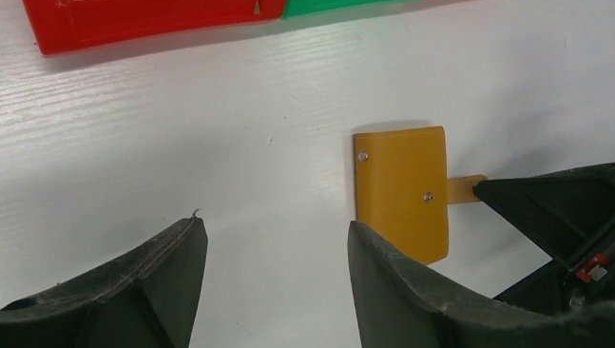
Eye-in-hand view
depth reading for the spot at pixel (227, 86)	9.5 inches
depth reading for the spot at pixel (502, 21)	14.6 inches
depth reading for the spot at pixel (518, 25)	15.2 inches
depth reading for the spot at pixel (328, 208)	11.2 inches
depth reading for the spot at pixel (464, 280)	14.5 inches
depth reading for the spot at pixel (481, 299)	3.0 inches
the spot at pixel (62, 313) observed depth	2.4 inches
